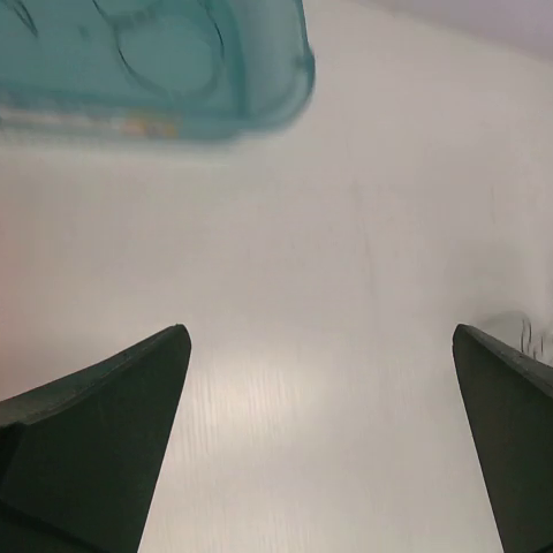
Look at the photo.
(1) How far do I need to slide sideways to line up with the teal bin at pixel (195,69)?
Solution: 12.5 centimetres to the left
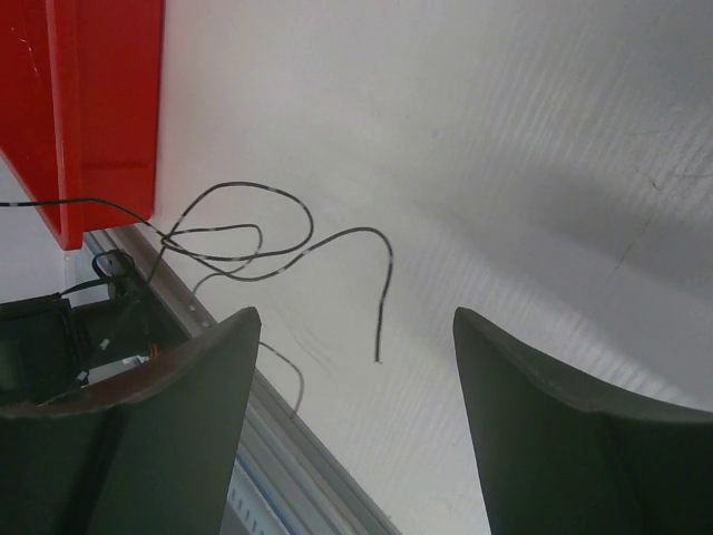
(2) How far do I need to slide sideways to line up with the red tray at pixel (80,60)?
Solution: 19.1 centimetres to the left
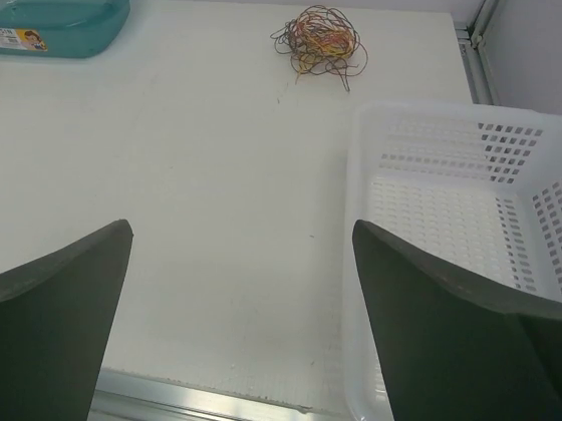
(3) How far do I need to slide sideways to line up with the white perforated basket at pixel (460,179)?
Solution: 27.9 centimetres to the right
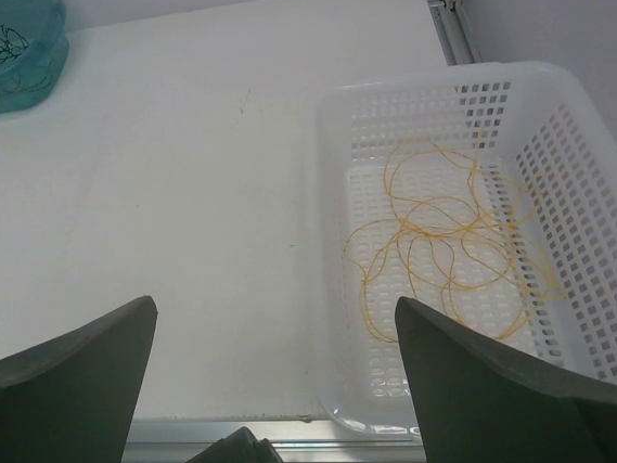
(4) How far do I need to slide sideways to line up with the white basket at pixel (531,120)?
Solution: 27.7 centimetres to the right
